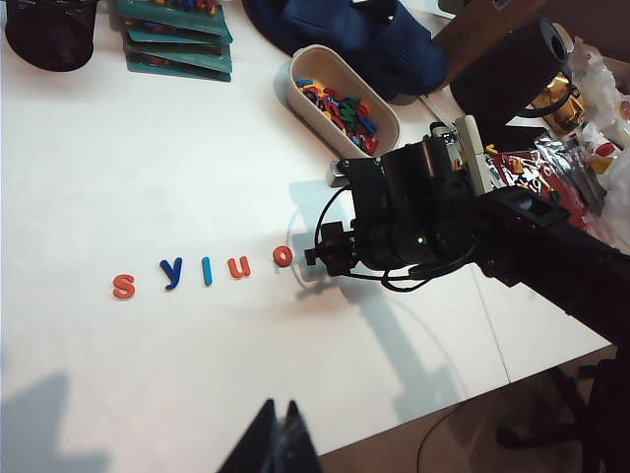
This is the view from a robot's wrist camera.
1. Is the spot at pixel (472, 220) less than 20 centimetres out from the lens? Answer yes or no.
no
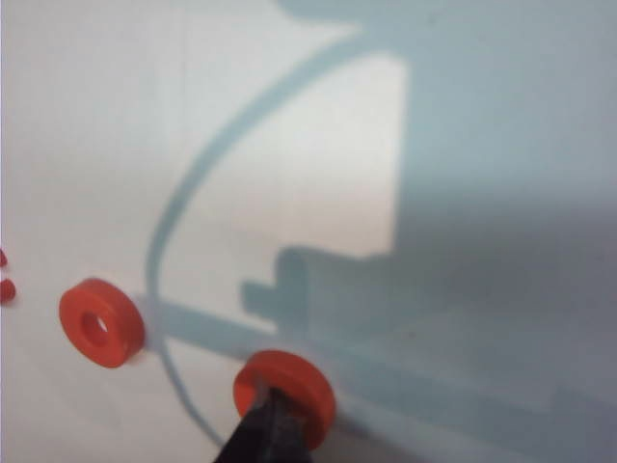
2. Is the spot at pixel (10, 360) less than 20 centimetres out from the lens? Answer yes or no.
yes
